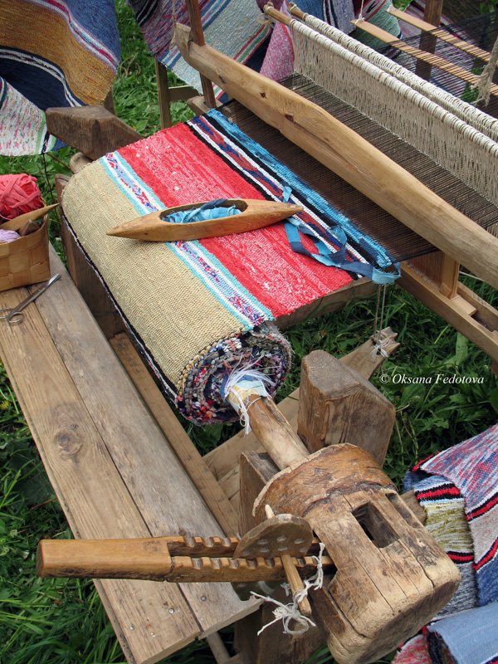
In actual size, the bigger of the weaving shuttle at [207, 227] and the wooden peg at [293, 573] is the weaving shuttle.
The breadth of the wooden plank at [136, 446] is about 0.1 meters.
In this image, the depth of the weaving shuttle at [207, 227] is roughly 1.8 meters.
Measured from the camera, the farther of the wooden peg at [293, 573] and the wooden plank at [136, 446] is the wooden plank.
